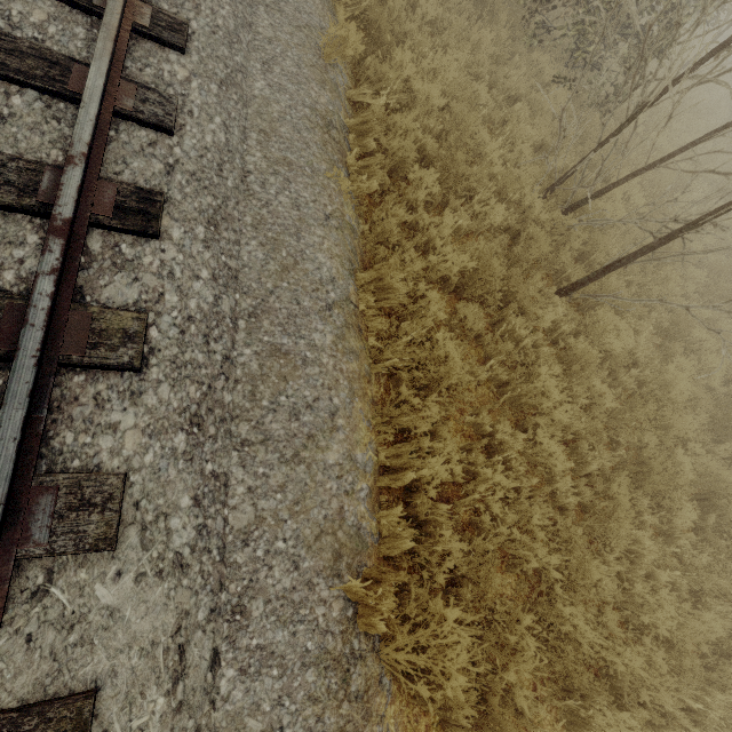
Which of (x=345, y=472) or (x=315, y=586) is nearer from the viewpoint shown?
(x=315, y=586)

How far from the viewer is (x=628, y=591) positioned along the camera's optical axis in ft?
13.9

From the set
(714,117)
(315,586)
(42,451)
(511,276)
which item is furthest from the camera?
(714,117)

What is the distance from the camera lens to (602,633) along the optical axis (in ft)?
12.7

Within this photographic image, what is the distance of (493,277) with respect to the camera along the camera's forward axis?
465cm

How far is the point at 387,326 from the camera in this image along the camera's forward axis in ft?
12.6

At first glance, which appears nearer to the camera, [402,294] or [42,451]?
[42,451]

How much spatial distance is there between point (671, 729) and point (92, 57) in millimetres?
8241

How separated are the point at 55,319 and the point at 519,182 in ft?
19.9

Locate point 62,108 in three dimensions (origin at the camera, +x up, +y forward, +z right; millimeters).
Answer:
(1832, 2600, -2157)

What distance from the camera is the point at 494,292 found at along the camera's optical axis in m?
4.43

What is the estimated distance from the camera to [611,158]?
24.7 ft

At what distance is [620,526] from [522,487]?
134cm

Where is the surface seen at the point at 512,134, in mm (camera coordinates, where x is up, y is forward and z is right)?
(3943, 6230, 2502)

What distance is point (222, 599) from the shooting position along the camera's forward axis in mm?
2201

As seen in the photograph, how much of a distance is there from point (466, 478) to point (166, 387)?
309cm

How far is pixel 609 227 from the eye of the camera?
274 inches

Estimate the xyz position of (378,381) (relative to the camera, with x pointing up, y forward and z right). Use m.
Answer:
(-0.16, 3.77, 0.12)

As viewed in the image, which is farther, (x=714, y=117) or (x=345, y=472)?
(x=714, y=117)

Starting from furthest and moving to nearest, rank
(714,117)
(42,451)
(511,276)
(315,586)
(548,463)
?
(714,117) > (511,276) > (548,463) > (315,586) > (42,451)

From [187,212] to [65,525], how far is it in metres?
2.18

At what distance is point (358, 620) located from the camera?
2.53 m

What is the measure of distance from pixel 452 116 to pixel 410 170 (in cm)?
162
